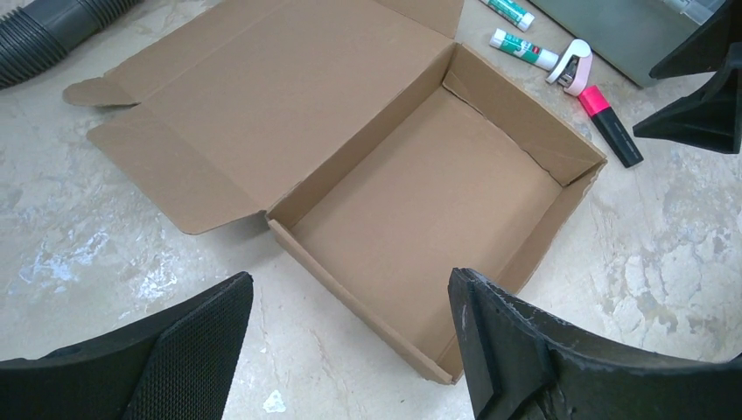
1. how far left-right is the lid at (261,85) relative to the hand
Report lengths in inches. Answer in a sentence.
I'd say 3.9 inches to the left.
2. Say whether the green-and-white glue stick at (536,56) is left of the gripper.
no
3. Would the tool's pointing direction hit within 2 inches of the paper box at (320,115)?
no
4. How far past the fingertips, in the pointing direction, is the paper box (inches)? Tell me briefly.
About 8.1 inches along the axis.
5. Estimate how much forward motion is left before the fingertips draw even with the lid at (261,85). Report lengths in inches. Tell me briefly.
9.6 inches along the approach axis.
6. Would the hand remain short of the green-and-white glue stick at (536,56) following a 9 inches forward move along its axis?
yes
